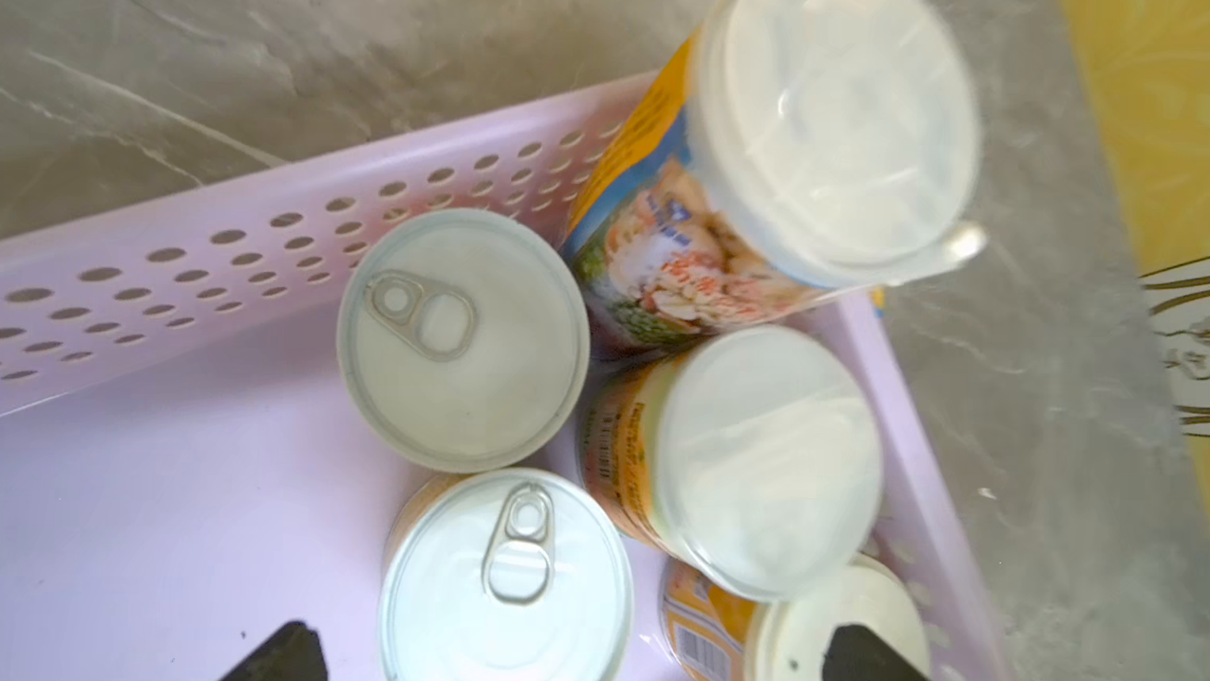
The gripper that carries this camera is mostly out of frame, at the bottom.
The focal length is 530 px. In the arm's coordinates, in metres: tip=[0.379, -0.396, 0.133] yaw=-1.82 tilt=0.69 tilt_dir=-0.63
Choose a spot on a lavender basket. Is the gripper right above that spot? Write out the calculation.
Lavender basket: pixel (49, 334)
Going straight down, the gripper lands at: (501, 572)
Error right in the picture ≈ -0.123 m
Error up in the picture ≈ 0.062 m
Picture right, in the arm's axes = (cos(yaw), sin(yaw)) = (cos(-1.82), sin(-1.82)) = (-0.247, -0.969)
Picture up, in the arm's axes = (-sin(yaw), cos(yaw)) = (0.969, -0.247)
Move = error right × picture right + error up × picture up = -0.123 × (-0.247, -0.969) + 0.062 × (0.969, -0.247) = (0.090, 0.104) m
Target = tip + move = (0.379, -0.396) + (0.090, 0.104) = (0.469, -0.292) m
Distance to move = √(0.090² + 0.104²) = 0.138 m
Lined up (within 0.02 m)? 0.138 ≥ 0.02, so no
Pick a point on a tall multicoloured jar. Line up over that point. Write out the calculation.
Tall multicoloured jar: pixel (830, 112)
Going straight down, the gripper lands at: (501, 572)
Error right in the picture ≈ 0.048 m
Error up in the picture ≈ 0.095 m
Picture right, in the arm's axes = (cos(yaw), sin(yaw)) = (cos(-1.82), sin(-1.82)) = (-0.247, -0.969)
Picture up, in the arm's axes = (-sin(yaw), cos(yaw)) = (0.969, -0.247)
Move = error right × picture right + error up × picture up = 0.048 × (-0.247, -0.969) + 0.095 × (0.969, -0.247) = (0.080, -0.070) m
Target = tip + move = (0.379, -0.396) + (0.080, -0.070) = (0.459, -0.466) m
Distance to move = √(0.080² + (-0.070)²) = 0.106 m
Lined up before the move (within 0.02 m)? 0.106 ≥ 0.02, so no
